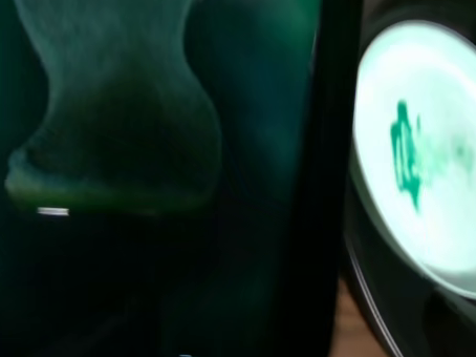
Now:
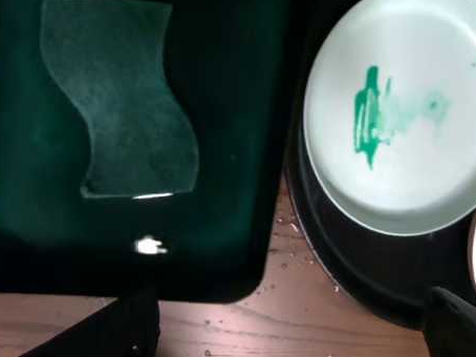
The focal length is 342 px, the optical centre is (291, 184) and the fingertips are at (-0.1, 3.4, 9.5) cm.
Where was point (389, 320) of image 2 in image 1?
out of view
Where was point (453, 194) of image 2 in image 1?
out of view
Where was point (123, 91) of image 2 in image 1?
[131, 31]
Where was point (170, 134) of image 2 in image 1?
[185, 109]
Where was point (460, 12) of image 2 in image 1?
[465, 69]
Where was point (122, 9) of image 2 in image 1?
out of view
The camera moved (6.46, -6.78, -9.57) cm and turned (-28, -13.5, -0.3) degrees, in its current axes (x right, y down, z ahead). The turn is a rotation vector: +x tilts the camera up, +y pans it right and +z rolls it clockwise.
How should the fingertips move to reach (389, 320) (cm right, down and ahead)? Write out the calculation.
Match in image 1: out of view, so can't triangulate
Depth ≈ 29.0 cm
Right of the camera ≈ 8.4 cm
Down from the camera ≈ 11.7 cm
Offset = (right, down, depth) - fingertips = (8.4, 11.7, 29.0) - (-0.1, 3.4, 9.5) = (8.5, 8.3, 19.5) cm
Between the fingers? no
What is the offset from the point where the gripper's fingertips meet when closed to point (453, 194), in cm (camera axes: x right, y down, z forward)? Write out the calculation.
Match in image 1: out of view, so can't triangulate
Depth ≈ 28.8 cm
Right of the camera = (x - centre x) × depth / focal length = (453 - 291) × 28.8 / 342 = 13.6 cm
Down from the camera = (y - centre y) × depth / focal length = (194 - 184) × 28.8 / 342 = 0.8 cm
Offset = (right, down, depth) - fingertips = (13.6, 0.8, 28.8) - (-0.1, 3.4, 9.5) = (13.7, -2.6, 19.3) cm
Between the fingers? no
